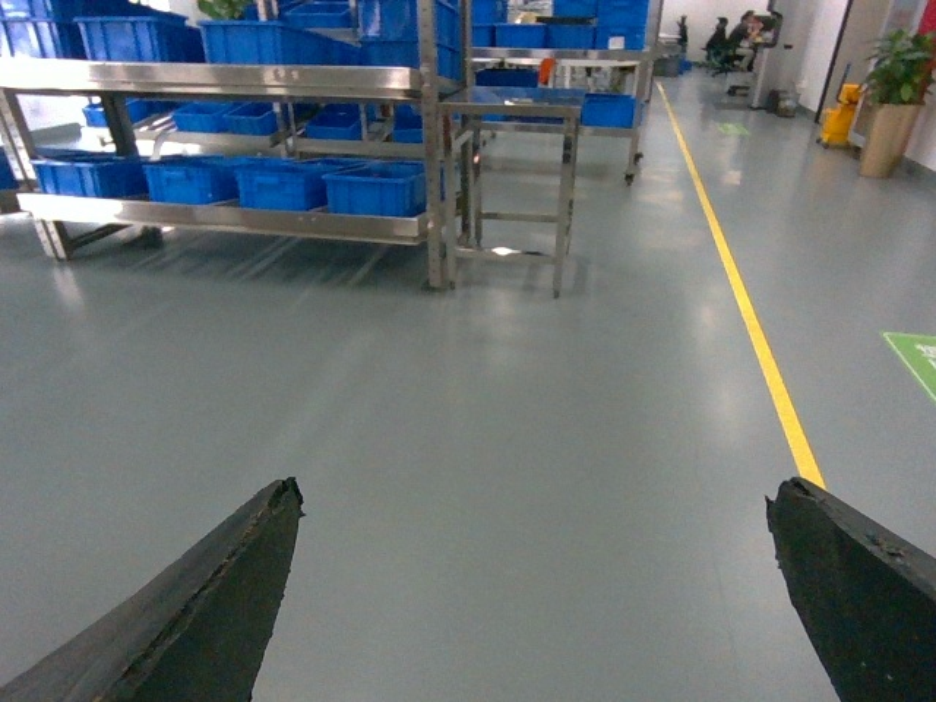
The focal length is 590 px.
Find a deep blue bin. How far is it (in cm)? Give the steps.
Position in the image: (375, 189)
Edge pixels: (326, 189), (424, 189)
Size in pixels = 424 - 326 = 98 px
Actual size ≈ 39.4 cm
Depth = focal length * actual size / size in pixels = 590 * 39.4 / 98 = 237.2 cm
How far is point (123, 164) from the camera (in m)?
2.60
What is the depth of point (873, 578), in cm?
7.7
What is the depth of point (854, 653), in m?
0.08
